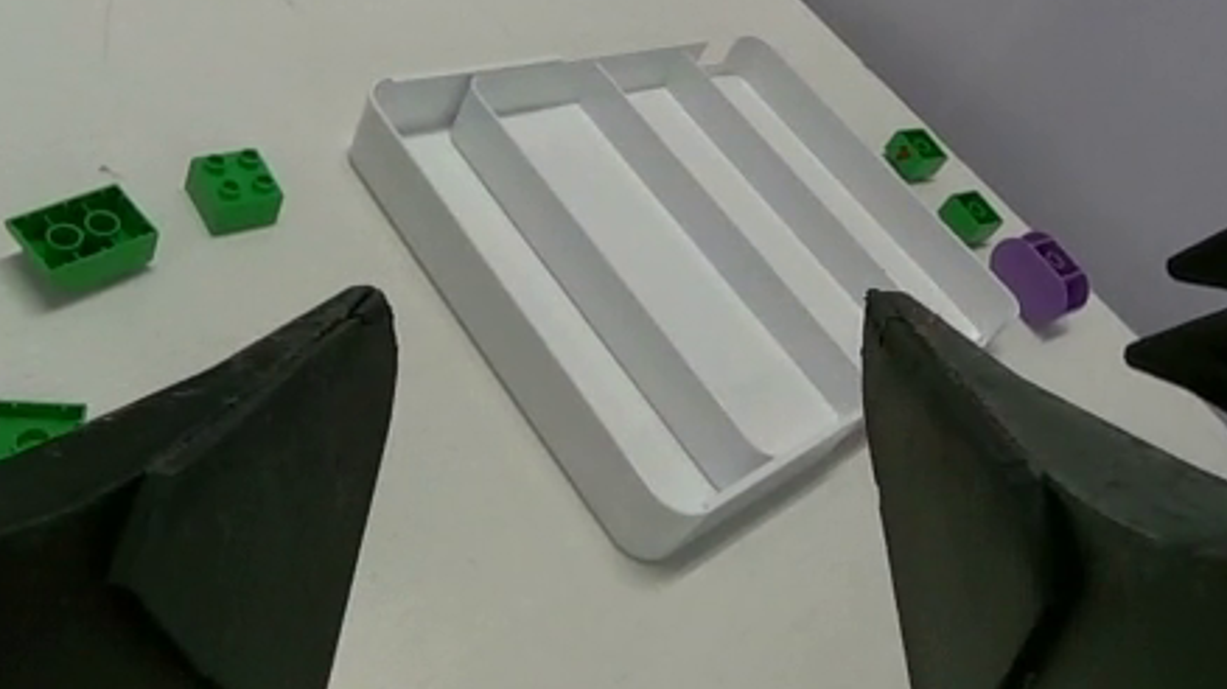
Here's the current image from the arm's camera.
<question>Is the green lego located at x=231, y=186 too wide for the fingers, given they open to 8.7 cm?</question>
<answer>No</answer>
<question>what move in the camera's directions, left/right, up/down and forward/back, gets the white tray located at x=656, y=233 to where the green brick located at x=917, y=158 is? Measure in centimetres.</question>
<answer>Right: 18.7 cm / up: 4.8 cm / forward: 16.5 cm</answer>
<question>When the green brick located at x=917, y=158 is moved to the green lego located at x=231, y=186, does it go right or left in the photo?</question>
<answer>Left</answer>
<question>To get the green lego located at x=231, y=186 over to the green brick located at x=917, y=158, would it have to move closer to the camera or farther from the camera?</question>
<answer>Farther</answer>
